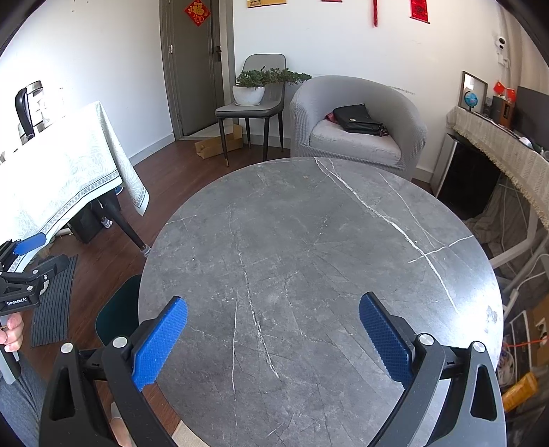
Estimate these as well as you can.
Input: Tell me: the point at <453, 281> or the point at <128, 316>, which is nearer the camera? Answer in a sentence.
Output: The point at <453, 281> and the point at <128, 316> differ in depth, and the closer of them is the point at <453, 281>.
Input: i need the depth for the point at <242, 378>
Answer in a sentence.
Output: Looking through the camera, the point at <242, 378> is about 13.6 cm away.
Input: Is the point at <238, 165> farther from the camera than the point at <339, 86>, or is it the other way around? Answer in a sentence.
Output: Between the point at <339, 86> and the point at <238, 165>, the one that lies farther from the camera is the point at <238, 165>.
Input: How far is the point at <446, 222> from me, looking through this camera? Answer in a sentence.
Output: From the lens, the point at <446, 222> is about 27.6 cm away.
